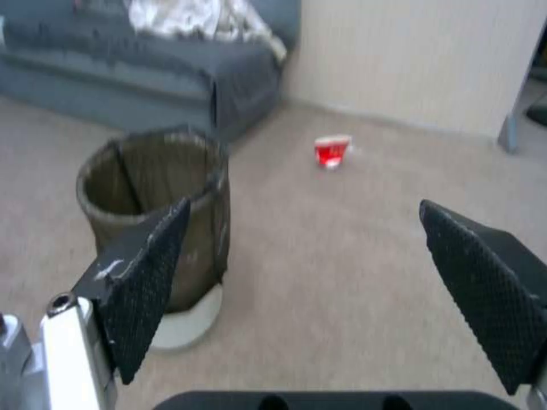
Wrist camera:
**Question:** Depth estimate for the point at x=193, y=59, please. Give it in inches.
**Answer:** About 38.2 in.

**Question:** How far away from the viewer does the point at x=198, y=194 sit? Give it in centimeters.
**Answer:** Somewhere near 42.7 cm.

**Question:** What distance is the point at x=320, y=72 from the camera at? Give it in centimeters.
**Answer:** Around 154.8 cm.

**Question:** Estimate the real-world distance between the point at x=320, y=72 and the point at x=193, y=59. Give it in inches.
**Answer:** Just about 32.0 in.

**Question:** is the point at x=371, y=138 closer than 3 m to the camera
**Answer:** Yes.

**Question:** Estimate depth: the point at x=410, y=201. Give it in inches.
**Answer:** Estimated at 37.6 in.

